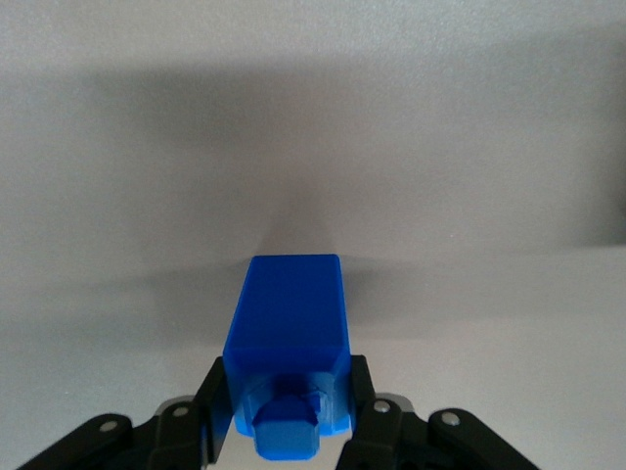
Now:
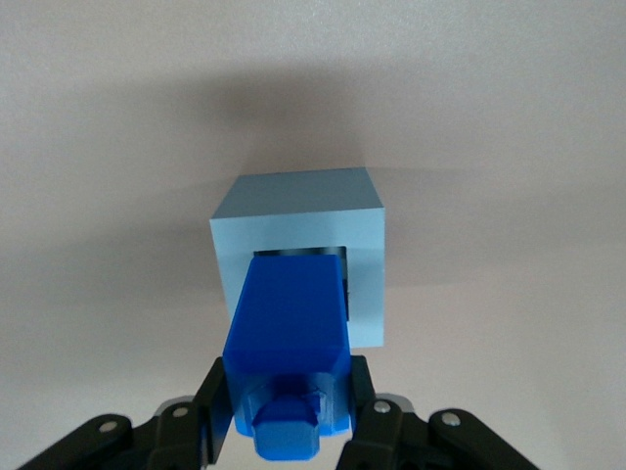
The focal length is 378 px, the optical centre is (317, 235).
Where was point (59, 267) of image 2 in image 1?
[314, 182]
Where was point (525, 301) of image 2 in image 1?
out of view
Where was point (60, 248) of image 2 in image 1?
[328, 146]
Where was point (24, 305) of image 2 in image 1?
[235, 246]
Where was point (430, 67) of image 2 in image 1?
out of view
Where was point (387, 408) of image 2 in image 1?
on the gripper
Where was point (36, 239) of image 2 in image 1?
[293, 127]
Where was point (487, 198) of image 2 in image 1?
out of view
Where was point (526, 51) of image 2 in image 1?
out of view
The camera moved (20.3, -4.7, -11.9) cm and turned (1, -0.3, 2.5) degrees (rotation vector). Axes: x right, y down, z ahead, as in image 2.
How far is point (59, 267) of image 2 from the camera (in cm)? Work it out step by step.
Same point in image 1: (314, 182)
Lens distortion: small
Without the rotation = (314, 182) rotated by (-1, 0.3, -2.5) degrees = (314, 189)
Shift in x = 314 - 59 = 255 px
Pixels from centre = 314 - 317 = -3 px
Depth = (focal length * move right - pixels from centre * move ahead) / shift = (378 * 20.3 - (-3) * (-11.9)) / 255 = (7673.4 - 35.7) / 255 = 7637.7 / 255 = 30.0 cm
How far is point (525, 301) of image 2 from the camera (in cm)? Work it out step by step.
Same point in image 1: out of view, so can't triangulate
Depth: about 31.1 cm
